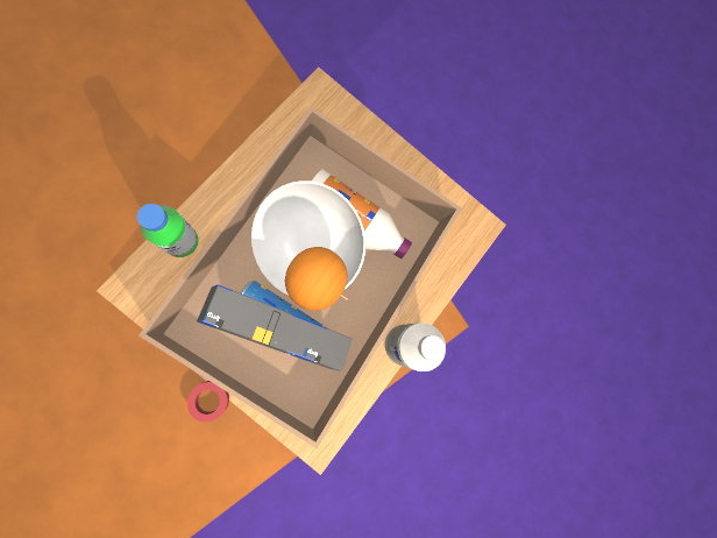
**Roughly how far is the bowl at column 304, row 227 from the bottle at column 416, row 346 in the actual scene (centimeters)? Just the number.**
23.1

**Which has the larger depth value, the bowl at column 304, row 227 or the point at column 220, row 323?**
bowl at column 304, row 227

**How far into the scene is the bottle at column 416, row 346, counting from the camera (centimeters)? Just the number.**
51.9

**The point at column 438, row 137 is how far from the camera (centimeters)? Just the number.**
156.2

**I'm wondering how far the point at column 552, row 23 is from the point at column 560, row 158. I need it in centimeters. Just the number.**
60.1

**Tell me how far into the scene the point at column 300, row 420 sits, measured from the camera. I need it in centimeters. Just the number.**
58.6

